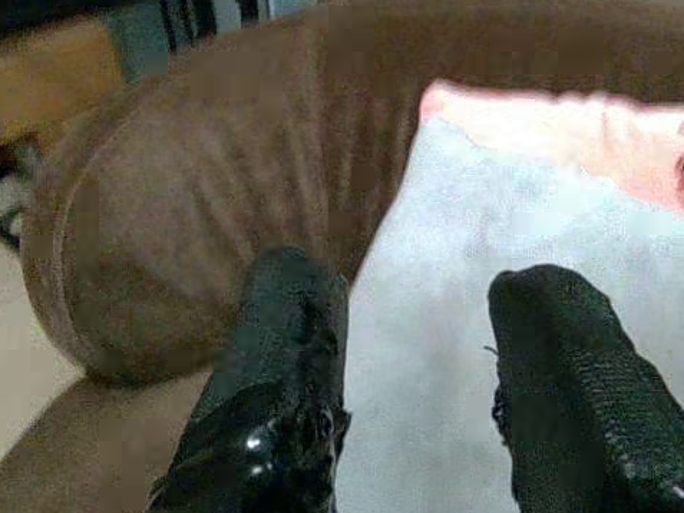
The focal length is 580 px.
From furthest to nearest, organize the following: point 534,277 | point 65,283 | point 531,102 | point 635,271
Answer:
point 65,283
point 531,102
point 635,271
point 534,277

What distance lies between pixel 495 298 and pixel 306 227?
0.551 meters

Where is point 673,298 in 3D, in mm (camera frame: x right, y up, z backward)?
(158, -20, -269)

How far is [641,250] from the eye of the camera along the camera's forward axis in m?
0.281

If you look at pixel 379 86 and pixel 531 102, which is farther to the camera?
pixel 379 86

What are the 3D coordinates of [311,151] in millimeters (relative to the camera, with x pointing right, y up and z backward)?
(-31, 112, -619)

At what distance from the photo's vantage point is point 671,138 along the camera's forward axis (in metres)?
0.390

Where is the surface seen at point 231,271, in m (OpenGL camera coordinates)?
(-0.120, -0.016, -0.646)

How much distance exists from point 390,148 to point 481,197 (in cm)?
26.1

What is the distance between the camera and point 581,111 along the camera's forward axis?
42.7 centimetres

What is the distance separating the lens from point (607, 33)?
1.628 feet

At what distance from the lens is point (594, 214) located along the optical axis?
29.8cm

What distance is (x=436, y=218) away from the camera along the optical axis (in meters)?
0.357

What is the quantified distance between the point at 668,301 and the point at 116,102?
0.552 meters

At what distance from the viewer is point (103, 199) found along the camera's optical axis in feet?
1.903

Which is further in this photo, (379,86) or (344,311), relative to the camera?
(379,86)

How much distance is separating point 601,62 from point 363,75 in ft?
0.761

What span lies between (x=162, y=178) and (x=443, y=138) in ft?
1.077

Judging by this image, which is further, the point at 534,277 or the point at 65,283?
the point at 65,283

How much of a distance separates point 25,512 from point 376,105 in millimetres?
498

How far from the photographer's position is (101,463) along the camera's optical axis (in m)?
0.568

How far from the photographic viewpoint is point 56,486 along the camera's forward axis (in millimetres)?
558

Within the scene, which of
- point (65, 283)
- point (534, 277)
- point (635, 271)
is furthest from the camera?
point (65, 283)
